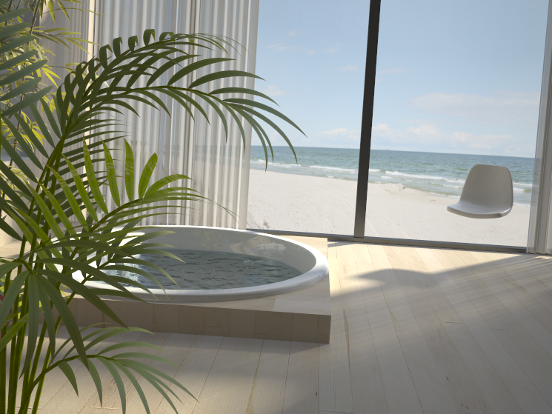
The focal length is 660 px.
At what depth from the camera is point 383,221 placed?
50.1ft

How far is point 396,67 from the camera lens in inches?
579

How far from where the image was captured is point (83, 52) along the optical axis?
468 cm

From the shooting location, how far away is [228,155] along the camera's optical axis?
488 cm

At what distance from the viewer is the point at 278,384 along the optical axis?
242 centimetres

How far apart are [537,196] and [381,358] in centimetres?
259

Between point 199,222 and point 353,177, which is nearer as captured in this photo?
point 199,222

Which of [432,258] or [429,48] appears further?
[429,48]

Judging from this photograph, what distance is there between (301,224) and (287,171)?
1.30 m

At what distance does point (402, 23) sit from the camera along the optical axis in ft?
47.7

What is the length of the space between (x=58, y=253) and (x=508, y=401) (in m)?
1.75

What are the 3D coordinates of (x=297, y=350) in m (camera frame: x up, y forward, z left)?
(-0.59, 2.75, -0.09)

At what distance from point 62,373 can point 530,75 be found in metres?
13.7

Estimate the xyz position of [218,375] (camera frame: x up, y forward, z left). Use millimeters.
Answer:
(-614, 2478, 207)

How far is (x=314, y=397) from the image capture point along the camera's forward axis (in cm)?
233

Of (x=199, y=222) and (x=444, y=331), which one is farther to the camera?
(x=199, y=222)

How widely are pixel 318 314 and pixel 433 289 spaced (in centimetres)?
121

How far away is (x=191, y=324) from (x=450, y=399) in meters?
1.12

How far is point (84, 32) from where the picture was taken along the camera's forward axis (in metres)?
4.67

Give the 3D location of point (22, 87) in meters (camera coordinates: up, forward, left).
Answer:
(0.25, 1.38, 0.53)

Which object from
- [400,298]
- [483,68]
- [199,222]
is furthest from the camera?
[483,68]

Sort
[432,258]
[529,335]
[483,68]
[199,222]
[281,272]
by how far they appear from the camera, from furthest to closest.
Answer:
[483,68] → [199,222] → [432,258] → [281,272] → [529,335]

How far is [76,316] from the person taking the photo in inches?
114
